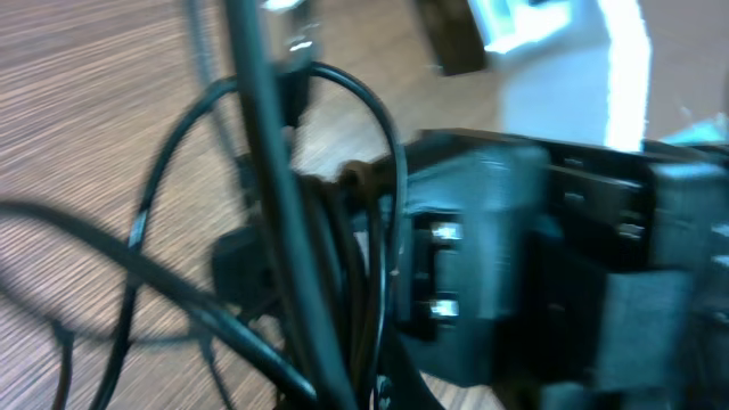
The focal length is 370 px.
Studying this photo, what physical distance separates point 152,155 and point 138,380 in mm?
138

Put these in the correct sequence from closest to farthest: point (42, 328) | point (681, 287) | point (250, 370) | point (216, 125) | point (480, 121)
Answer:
point (681, 287)
point (42, 328)
point (250, 370)
point (216, 125)
point (480, 121)

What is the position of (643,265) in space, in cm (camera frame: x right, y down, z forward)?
(5.7, 1.2, 7.6)

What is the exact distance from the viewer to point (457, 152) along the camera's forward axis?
0.09 metres

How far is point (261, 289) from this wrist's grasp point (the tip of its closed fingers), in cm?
3.2

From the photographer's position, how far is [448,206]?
0.299ft

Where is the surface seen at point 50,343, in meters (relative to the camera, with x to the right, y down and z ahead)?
(-0.164, 0.071, 0.190)

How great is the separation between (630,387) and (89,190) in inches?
10.54

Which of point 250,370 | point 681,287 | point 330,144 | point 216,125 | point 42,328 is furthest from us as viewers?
point 330,144

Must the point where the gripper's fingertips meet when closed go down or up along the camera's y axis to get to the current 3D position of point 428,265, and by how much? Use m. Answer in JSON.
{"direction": "up", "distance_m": 0.018}

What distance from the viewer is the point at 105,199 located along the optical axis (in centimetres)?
22.2

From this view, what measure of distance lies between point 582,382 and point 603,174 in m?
0.05

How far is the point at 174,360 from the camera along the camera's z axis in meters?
0.22

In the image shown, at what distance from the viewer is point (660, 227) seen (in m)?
0.07

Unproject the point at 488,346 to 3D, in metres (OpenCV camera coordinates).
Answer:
(0.033, 0.038, 0.098)

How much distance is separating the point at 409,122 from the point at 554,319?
0.33m

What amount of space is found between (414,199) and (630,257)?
47mm

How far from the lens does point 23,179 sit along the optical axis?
0.670 feet

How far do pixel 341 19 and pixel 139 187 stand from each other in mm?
263

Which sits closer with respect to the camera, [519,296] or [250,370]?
[519,296]

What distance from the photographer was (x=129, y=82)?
0.25 m

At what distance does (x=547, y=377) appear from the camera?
88 mm

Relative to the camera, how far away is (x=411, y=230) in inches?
3.69

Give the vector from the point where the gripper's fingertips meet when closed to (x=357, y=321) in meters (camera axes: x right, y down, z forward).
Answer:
(-0.001, -0.009, -0.016)

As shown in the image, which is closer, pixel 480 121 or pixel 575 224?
pixel 575 224

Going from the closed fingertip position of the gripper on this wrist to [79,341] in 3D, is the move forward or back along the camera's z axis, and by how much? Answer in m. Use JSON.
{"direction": "forward", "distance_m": 0.101}
